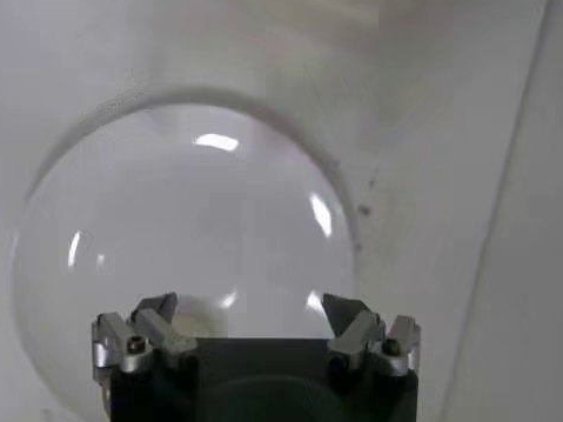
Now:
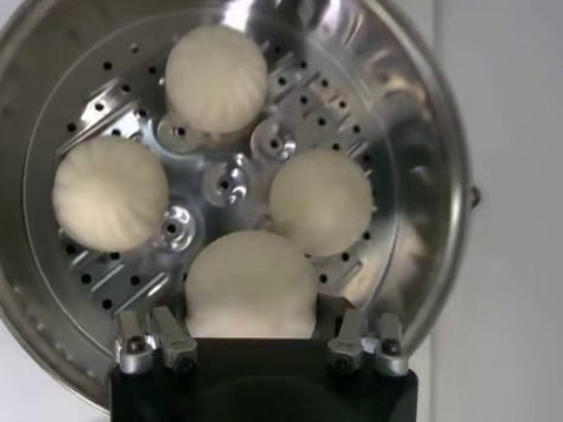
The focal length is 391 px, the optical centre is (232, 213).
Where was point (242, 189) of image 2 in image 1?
out of view
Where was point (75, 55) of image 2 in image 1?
out of view
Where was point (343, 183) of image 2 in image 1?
out of view
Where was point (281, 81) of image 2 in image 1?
out of view
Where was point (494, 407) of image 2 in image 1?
out of view
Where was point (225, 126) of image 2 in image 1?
out of view
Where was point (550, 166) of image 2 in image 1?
out of view
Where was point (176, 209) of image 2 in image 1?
out of view
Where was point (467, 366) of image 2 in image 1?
[551, 133]
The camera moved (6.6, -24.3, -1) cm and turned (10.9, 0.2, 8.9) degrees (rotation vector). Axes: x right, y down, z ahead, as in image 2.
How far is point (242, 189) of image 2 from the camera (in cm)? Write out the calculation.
Match in image 1: out of view, so can't triangulate
Depth by eye ~ 29.2 cm
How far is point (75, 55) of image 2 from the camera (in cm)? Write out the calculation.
Match in image 1: out of view, so can't triangulate
Depth by eye ~ 27.7 cm
